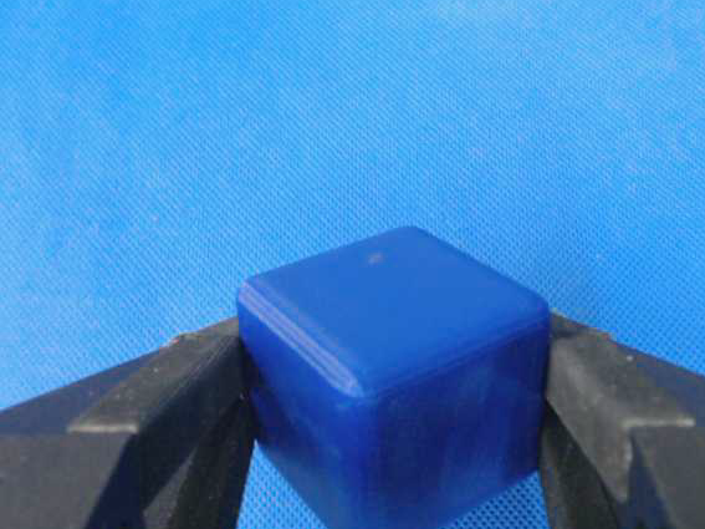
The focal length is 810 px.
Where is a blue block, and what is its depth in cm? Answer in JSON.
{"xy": [399, 352], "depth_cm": 11.3}
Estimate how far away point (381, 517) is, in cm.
12.1
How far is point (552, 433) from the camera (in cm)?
13.7
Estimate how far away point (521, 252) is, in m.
0.204
